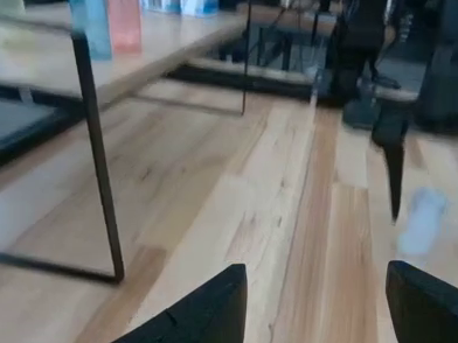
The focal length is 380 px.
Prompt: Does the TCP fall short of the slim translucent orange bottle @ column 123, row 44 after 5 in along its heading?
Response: yes

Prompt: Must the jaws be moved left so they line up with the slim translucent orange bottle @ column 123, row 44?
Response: yes

